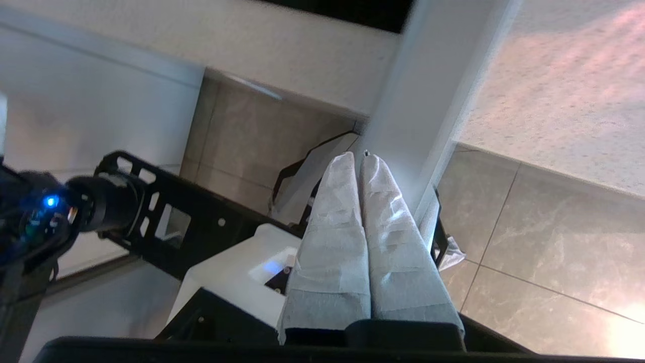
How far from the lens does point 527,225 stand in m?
1.10

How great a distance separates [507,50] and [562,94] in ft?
0.25

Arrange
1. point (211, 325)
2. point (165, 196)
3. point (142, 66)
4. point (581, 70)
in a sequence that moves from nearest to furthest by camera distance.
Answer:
point (211, 325), point (581, 70), point (165, 196), point (142, 66)

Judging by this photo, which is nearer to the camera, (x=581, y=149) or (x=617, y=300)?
(x=581, y=149)

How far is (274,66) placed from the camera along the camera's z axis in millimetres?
412

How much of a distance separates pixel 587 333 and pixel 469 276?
416 millimetres

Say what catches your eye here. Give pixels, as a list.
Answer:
- silver door (428,101)

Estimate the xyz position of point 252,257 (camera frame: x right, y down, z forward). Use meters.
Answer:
(-0.079, 0.084, 0.366)

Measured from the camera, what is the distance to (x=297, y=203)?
1081 millimetres

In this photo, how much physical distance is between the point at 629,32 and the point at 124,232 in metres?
0.69

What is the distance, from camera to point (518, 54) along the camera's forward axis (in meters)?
0.35

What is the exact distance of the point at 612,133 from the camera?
0.34m

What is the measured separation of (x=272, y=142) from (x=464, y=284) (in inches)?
35.87

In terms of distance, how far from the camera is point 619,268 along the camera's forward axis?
104.7cm

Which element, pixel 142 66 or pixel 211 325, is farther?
pixel 142 66

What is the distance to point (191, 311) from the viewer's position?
261 millimetres

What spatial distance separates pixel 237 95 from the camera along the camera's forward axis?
4.342 feet

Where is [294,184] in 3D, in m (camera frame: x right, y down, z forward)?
(-0.093, 0.005, 1.072)
